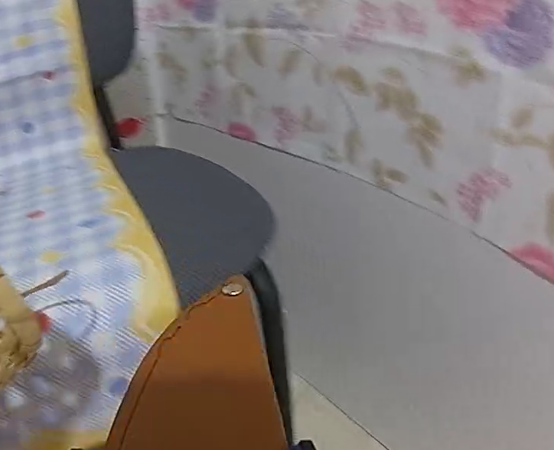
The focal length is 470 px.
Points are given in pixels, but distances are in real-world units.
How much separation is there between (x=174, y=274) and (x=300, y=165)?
414 mm

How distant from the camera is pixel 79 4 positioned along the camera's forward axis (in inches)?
20.62

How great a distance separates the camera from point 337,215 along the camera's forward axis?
2.164ft

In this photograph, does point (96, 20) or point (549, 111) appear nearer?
point (549, 111)

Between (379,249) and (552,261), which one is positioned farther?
(379,249)

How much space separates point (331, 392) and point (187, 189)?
0.52 meters

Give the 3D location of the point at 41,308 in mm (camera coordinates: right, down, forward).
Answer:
(-145, 47, 263)

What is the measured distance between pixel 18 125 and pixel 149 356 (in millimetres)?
506

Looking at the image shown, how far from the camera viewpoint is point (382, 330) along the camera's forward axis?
2.135ft

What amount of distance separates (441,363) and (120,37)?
586mm

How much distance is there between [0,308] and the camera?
0.14m

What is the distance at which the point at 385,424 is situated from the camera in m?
0.69

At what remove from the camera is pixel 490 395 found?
1.716 feet

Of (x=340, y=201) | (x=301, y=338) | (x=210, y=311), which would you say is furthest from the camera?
(x=301, y=338)

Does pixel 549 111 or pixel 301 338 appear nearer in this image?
pixel 549 111

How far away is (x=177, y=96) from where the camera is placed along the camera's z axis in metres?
0.87

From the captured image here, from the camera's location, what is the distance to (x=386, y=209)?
590mm

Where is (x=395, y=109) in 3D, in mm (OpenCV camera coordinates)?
(141, -139, 534)

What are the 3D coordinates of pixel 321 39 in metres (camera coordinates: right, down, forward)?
(0.065, -0.242, 0.580)

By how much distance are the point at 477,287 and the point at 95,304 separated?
419 mm

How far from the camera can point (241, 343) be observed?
0.479 ft

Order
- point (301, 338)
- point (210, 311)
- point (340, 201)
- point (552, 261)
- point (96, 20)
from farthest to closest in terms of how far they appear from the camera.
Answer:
1. point (301, 338)
2. point (340, 201)
3. point (96, 20)
4. point (552, 261)
5. point (210, 311)

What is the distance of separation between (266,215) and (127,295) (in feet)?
0.45
